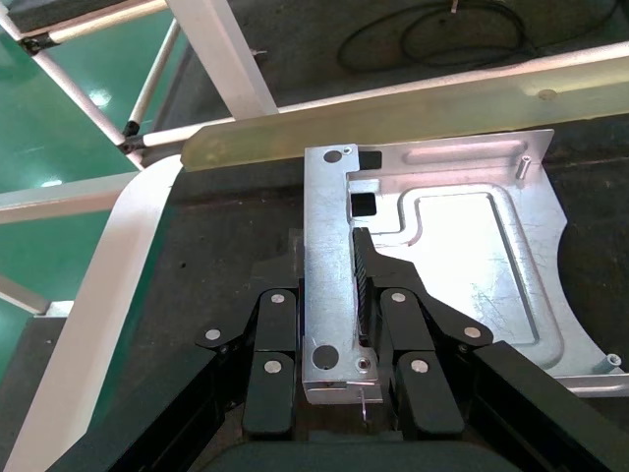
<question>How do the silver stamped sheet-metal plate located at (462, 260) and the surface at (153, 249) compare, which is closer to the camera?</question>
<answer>The closer one is the silver stamped sheet-metal plate located at (462, 260).</answer>
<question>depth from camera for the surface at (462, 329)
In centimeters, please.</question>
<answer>Around 10.8 cm.</answer>
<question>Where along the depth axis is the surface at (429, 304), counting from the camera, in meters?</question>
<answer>Somewhere near 0.119 m.</answer>
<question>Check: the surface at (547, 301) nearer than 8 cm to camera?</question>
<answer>No.</answer>
